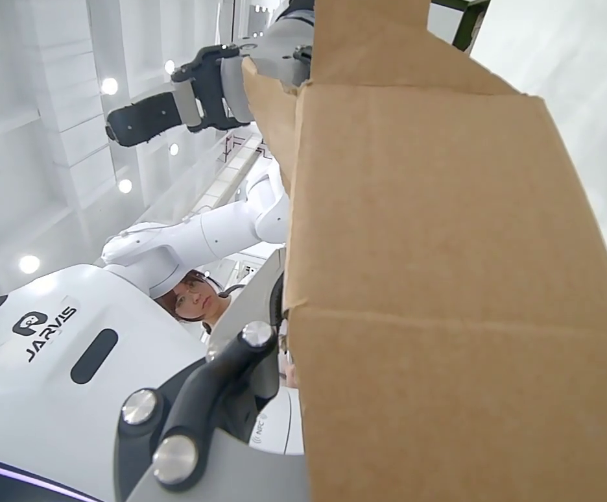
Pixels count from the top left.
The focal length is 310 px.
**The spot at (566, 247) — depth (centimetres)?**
6.7 cm

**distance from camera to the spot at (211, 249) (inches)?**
22.5 in

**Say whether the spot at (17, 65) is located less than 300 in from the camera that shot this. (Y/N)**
Y

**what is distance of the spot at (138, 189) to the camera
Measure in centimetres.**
534.9 cm

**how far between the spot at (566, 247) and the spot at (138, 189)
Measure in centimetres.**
615.3 cm

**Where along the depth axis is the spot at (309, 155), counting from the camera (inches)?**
3.2 in

